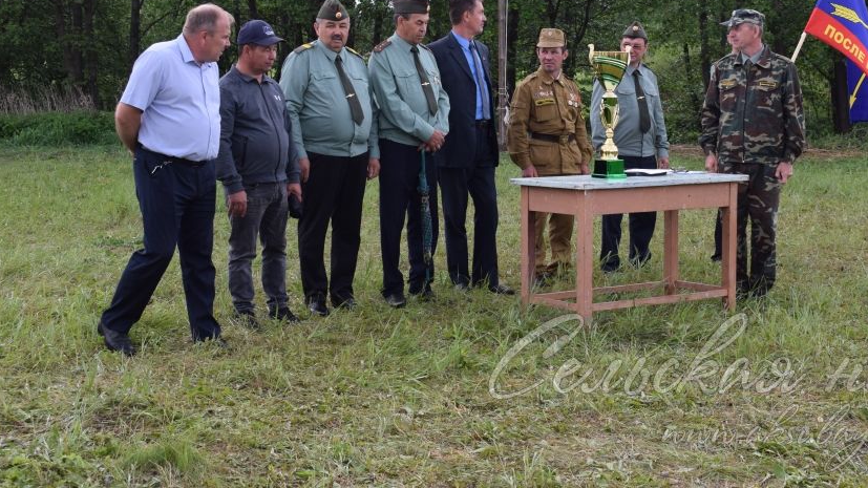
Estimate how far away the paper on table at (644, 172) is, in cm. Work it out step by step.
Edges: (624, 171), (669, 171)
True size: about 27.8 cm
Size in the image = 669 - 624 = 45 px
Focal length: about 1050 px
Distance = focal length * true size / size in the image = 1050 * 27.8 / 45 = 648.7 cm
